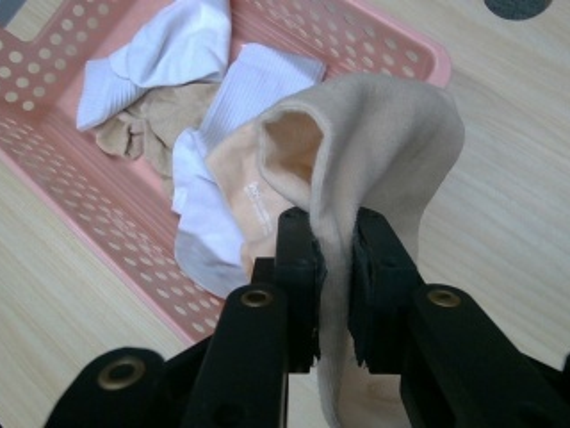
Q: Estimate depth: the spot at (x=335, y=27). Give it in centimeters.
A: 25.2 centimeters
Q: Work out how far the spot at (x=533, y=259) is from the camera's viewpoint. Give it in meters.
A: 0.253 meters
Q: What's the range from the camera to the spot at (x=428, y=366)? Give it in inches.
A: 2.6 inches
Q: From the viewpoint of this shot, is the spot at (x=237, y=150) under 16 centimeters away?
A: no
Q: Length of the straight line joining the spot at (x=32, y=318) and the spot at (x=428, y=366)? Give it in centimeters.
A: 36.1 centimeters
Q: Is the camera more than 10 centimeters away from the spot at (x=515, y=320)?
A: yes
